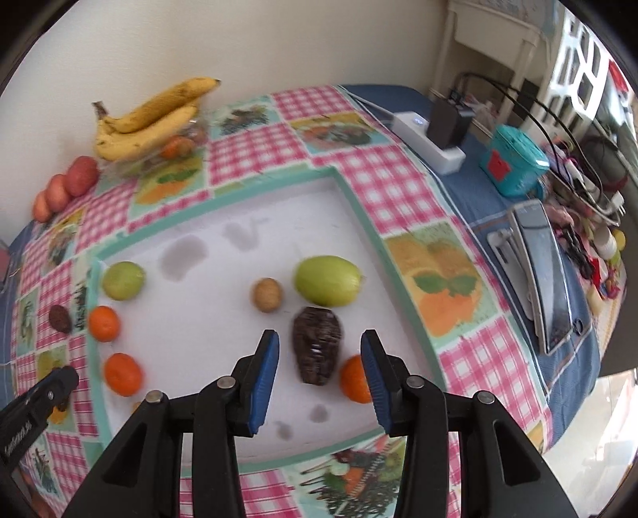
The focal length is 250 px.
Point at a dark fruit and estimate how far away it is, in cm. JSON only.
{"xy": [318, 333], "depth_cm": 15.6}
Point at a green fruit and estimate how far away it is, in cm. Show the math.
Position in the image: (329, 281)
Opposite edges: (296, 272), (359, 288)
Apparent span = √((359 - 296)² + (288 - 272)²) = 65 px
Physical span ≈ 4.8 cm
Depth = focal length · physical span / apparent span = 250 · 4.8 / 65 = 18.5 cm
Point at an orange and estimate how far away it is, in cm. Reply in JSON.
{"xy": [353, 383], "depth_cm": 14.8}
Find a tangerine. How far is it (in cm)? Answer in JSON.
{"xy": [123, 373], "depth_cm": 14.0}
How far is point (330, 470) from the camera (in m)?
0.140
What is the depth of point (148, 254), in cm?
21.7
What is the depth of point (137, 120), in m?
0.229
